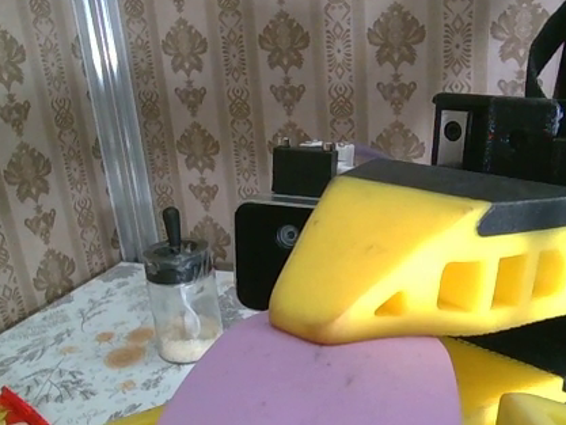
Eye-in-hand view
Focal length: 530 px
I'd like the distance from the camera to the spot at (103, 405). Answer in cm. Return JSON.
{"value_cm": 47.4}

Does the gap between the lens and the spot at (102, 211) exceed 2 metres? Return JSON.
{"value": false}

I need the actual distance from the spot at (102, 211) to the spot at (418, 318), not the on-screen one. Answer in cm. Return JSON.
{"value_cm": 75.6}

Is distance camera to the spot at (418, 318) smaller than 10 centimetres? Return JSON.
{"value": true}

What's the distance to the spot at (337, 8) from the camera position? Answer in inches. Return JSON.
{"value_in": 24.6}

